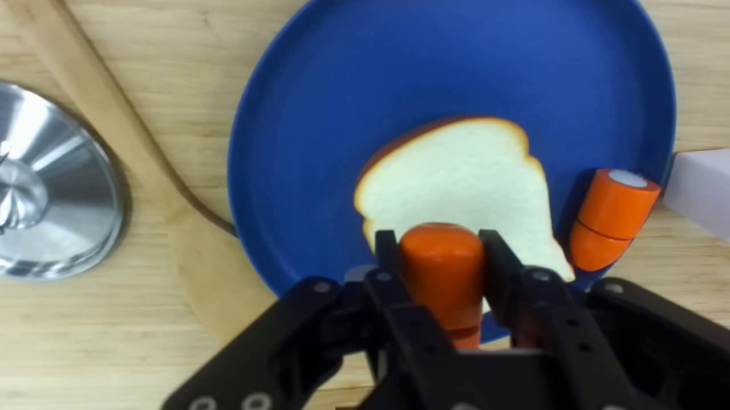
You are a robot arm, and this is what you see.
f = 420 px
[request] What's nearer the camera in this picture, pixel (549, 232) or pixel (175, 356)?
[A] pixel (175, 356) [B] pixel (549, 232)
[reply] B
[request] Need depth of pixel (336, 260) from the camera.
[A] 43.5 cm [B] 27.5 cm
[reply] B
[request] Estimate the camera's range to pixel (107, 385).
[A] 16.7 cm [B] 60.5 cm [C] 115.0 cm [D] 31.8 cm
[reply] D
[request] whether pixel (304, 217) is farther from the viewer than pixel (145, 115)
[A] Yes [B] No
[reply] A
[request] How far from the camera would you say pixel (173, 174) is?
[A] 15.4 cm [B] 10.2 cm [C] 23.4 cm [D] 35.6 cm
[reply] C
